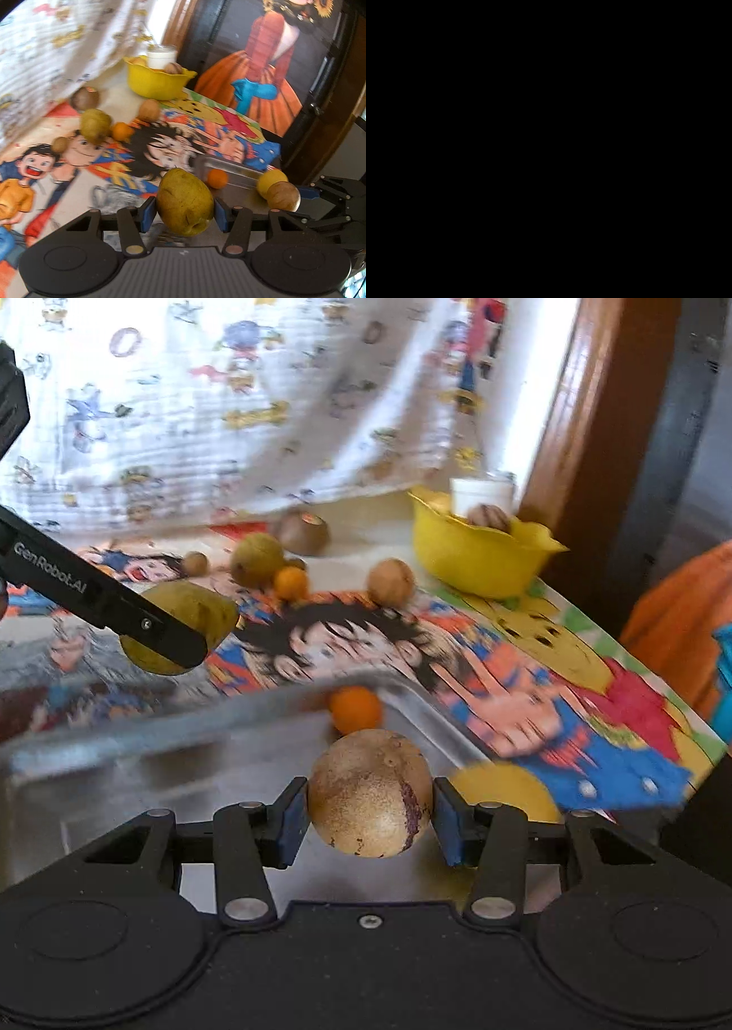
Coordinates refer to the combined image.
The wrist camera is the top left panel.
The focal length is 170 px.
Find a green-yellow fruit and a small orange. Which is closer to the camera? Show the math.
Green-yellow fruit: pixel (96, 124), depth ≈ 22.9 cm
Small orange: pixel (121, 131), depth ≈ 27.1 cm
Compare the depths: 22.9 < 27.1
Closer: green-yellow fruit
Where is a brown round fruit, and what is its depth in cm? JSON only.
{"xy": [85, 98], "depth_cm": 29.7}
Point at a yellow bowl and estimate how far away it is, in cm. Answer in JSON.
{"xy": [157, 83], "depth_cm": 40.3}
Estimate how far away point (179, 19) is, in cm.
43.7
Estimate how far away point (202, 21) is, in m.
0.590
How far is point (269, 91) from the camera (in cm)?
75.6
